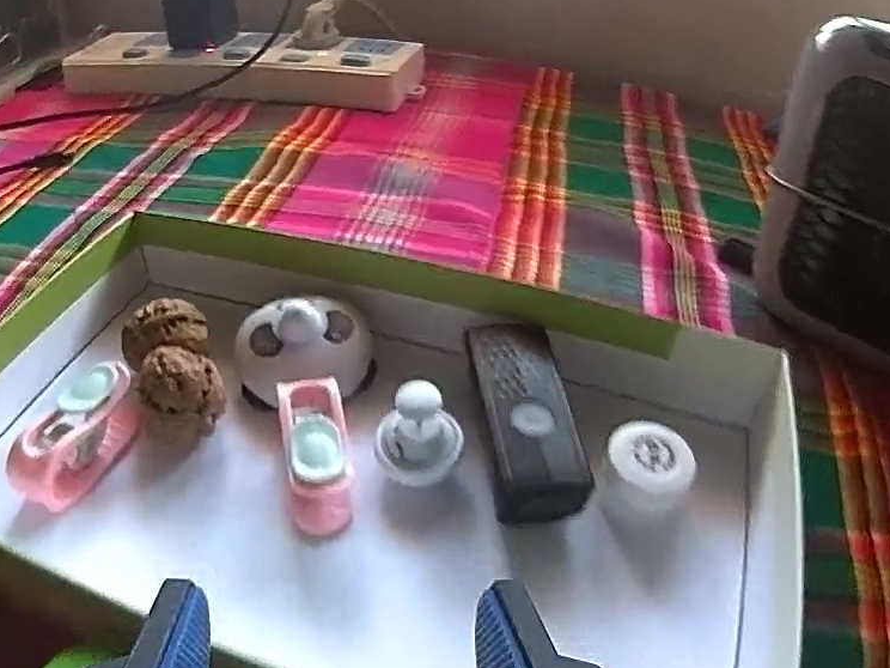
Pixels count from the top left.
**Switching this landscape shot to portrait by rotating it 90 degrees to the right, is the white knob below or above the white cylinder at (647,468)?**
above

**Measuring sideways from the white cylinder at (647,468), which edge of the frame, right or left, could a ruler reach only in the longest distance?**
left

**Would a gripper starting at the left edge of the image have less or more risk of hitting the shallow box at (7,354) than one at the right edge?**
more

